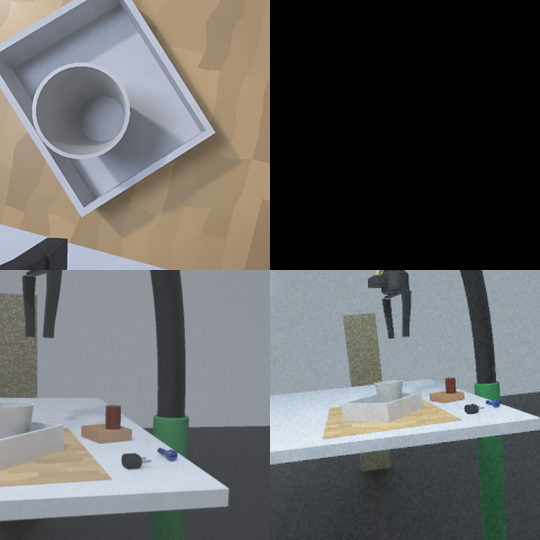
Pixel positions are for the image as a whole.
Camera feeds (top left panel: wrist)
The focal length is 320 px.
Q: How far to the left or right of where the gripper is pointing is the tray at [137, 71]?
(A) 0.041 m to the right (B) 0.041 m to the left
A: (B) 0.041 m to the left
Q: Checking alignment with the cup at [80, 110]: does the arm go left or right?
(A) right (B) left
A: (B) left
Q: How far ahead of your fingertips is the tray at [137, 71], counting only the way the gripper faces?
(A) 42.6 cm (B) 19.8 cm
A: (B) 19.8 cm
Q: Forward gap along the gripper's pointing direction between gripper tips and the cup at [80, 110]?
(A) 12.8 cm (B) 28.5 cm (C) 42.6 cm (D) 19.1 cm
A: (D) 19.1 cm
